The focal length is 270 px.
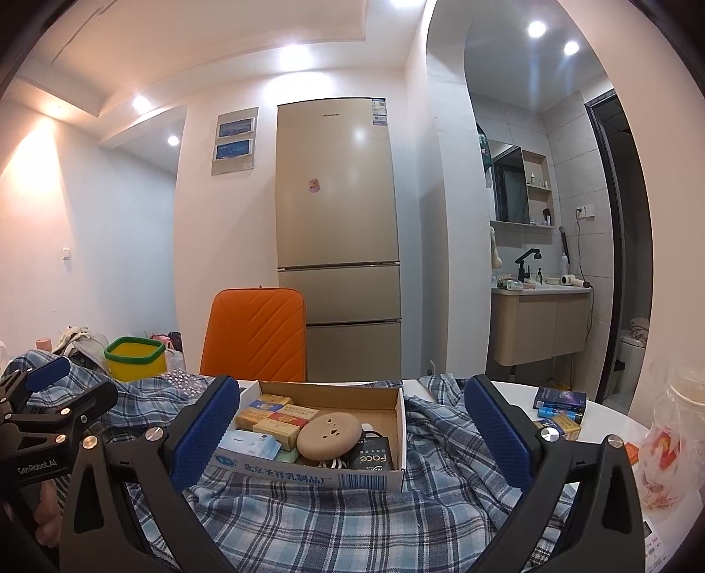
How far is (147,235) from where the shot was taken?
253.6cm

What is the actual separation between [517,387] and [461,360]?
34.08 inches

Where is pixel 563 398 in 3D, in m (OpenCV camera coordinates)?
(0.343, 0.164, 0.316)

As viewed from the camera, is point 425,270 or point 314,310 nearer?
point 314,310

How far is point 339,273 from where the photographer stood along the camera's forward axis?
1.113 meters

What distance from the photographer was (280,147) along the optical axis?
104.5cm

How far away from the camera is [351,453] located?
0.865 ft

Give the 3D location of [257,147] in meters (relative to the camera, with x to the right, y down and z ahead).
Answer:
(-0.628, -0.984, 1.509)

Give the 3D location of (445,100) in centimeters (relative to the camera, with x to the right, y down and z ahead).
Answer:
(49.2, -104.4, 109.3)

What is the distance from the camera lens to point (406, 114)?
1513mm

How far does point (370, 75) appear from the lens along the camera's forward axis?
1459mm

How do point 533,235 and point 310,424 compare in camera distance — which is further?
point 533,235

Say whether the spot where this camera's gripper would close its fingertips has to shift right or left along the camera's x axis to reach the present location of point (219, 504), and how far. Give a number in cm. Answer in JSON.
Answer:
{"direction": "left", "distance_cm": 13.0}

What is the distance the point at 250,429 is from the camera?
0.331 m

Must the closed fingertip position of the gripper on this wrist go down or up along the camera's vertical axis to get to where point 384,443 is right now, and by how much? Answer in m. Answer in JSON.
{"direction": "down", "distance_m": 0.130}

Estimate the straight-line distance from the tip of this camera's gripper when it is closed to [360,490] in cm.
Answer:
17.5

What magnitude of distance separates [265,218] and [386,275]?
35.60 inches

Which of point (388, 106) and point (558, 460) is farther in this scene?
point (388, 106)

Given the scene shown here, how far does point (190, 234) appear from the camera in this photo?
156.5cm

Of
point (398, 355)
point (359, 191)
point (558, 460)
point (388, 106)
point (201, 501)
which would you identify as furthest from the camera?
point (388, 106)

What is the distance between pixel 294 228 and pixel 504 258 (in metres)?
1.369

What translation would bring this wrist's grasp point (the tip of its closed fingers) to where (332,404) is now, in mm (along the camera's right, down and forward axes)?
(-33, 133, 275)

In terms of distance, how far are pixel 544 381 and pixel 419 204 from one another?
1.693m

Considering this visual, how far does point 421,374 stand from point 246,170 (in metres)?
1.751

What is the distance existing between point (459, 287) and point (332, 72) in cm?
171.9

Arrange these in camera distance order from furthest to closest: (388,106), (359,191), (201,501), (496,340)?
(388,106) > (496,340) > (359,191) > (201,501)

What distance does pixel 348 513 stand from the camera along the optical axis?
19.9 cm
